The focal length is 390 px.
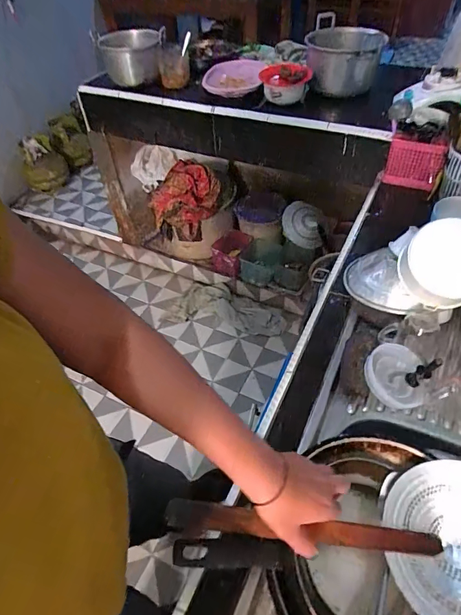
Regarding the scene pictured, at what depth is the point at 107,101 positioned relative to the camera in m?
1.67

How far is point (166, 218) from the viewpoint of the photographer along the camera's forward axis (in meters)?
1.81

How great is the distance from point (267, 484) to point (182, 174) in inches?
64.01

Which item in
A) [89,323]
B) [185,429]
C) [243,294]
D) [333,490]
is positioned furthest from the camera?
[243,294]

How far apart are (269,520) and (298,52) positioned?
1748 mm

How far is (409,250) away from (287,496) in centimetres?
53.6

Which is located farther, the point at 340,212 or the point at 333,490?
the point at 340,212

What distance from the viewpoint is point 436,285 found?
0.72 m

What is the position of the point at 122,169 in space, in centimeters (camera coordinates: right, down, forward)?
(-56.7, -71.9, 201.2)

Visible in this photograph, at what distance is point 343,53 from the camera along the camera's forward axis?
1.36m

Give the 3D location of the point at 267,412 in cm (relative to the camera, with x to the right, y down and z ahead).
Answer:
(6.7, 19.3, 70.6)

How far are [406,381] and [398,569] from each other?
0.30m

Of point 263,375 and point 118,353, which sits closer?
point 118,353

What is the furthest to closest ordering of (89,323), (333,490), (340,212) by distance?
(340,212), (333,490), (89,323)

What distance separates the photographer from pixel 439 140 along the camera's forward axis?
1.04 m

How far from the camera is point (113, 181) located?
73.85 inches

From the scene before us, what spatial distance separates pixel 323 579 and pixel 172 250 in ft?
6.16

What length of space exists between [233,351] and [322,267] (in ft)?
2.02

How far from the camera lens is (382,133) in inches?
46.93

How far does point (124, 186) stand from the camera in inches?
82.37

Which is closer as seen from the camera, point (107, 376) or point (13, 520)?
point (13, 520)

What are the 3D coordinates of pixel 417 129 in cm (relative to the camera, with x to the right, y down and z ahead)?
(52.4, -49.9, 107.7)

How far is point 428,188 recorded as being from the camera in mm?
1140
